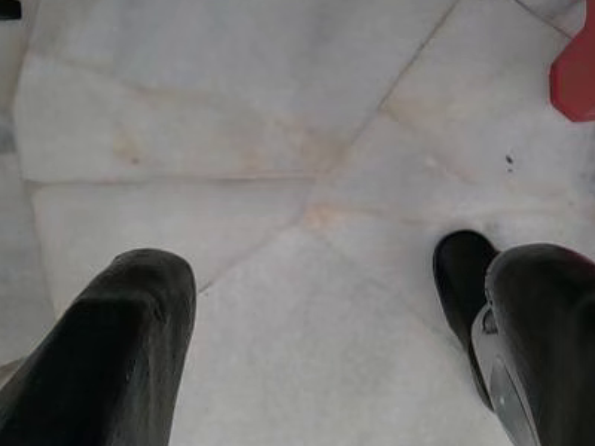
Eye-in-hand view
- point 386,63 z distance from camera: 63.9 centimetres.
- distance between point 46,268 and point 426,125: 45.8 centimetres.
- point 118,390/point 308,362 closer to camera: Point 118,390.
